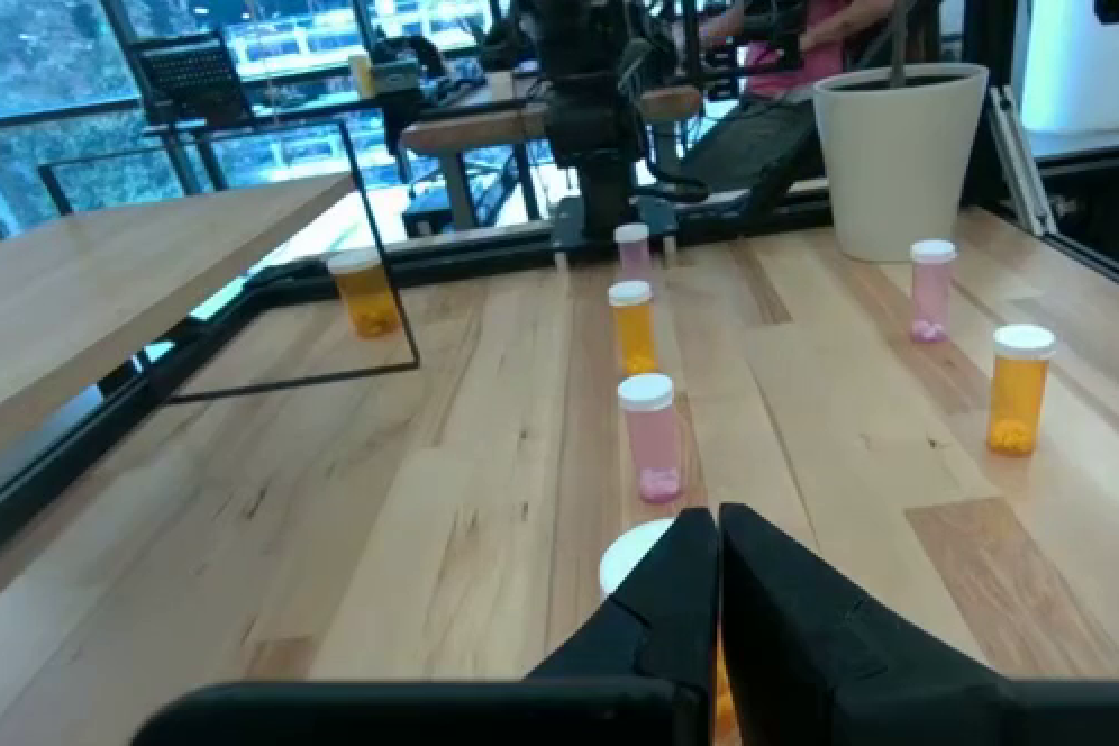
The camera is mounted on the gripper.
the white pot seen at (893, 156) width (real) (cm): 11
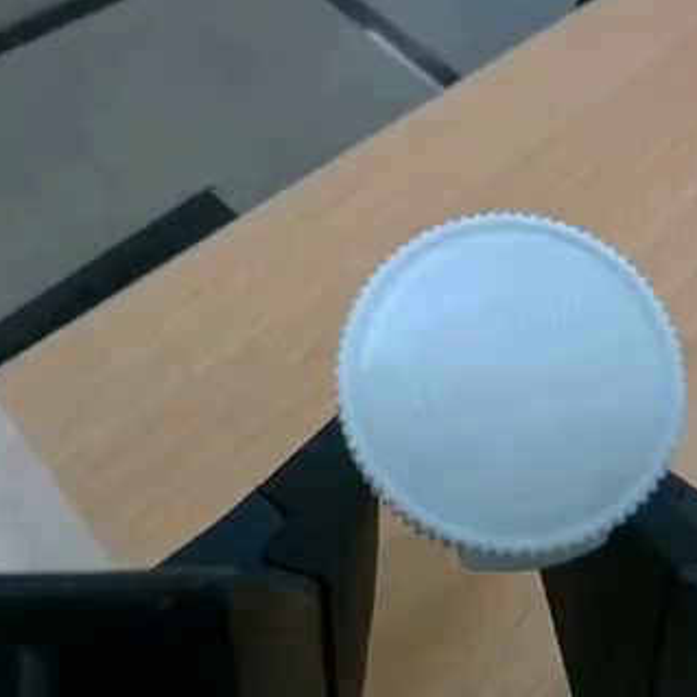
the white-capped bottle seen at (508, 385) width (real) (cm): 3
